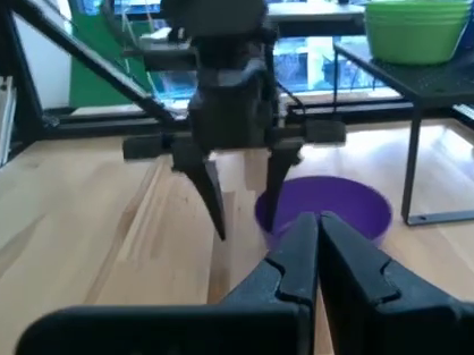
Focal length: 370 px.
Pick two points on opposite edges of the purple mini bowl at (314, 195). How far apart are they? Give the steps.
Real span ~ 12.6 cm
Edge pixels: (255, 214), (390, 208)
Span in pixels = sqrt((390 - 255)**2 + (214 - 208)**2) = 135 px
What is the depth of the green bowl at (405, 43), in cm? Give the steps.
Real span ~ 10.0 cm
Edge pixels: (369, 44), (457, 42)
Span in pixels = sqrt((457 - 369)**2 + (44 - 42)**2) = 88 px
Depth = focal length * real span / span in pixels = 370 * 10.0 / 88 = 42.0 cm
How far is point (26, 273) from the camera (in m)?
0.328
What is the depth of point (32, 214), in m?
0.415
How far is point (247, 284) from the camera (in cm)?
6.4
